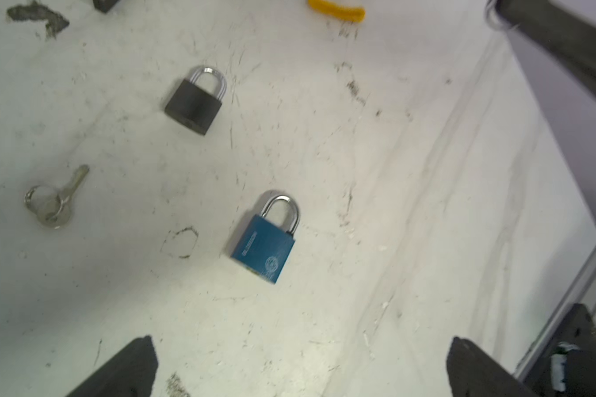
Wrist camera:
The lateral correction needed for the blue padlock at [264, 242] is to the left.
In the gripper's camera frame, the direction toward the smaller black padlock at [193, 103] is up.
Depth-wise, along the approach, the smaller black padlock at [193, 103] lies in front of the fingers by 0.162 m.
The off-center distance of the smaller black padlock at [193, 103] from the gripper centerline is 0.079 m left.
